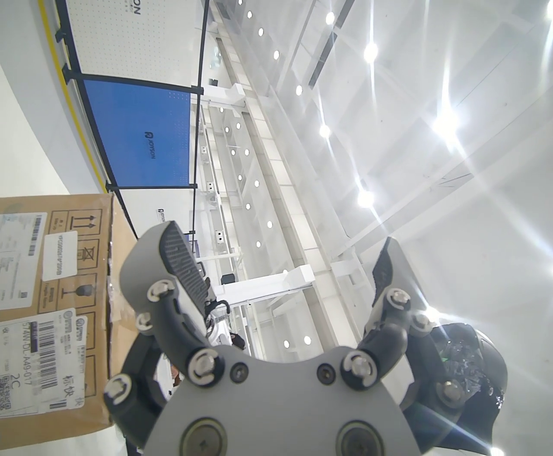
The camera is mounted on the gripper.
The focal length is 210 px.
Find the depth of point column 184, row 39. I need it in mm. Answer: The distance between the lens and point column 184, row 39 is 1652 millimetres.
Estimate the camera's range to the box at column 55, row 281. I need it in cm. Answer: From where the picture was taken, the box at column 55, row 281 is about 18.3 centimetres away.
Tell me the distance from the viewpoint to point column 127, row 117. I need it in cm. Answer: Point column 127, row 117 is at a depth of 200.7 centimetres.
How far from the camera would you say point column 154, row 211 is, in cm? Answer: In this image, the depth of point column 154, row 211 is roughly 316.6 centimetres.
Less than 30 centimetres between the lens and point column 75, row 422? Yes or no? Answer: yes
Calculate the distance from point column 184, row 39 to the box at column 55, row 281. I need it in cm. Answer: The segment joining point column 184, row 39 and the box at column 55, row 281 has a length of 229.8 centimetres.
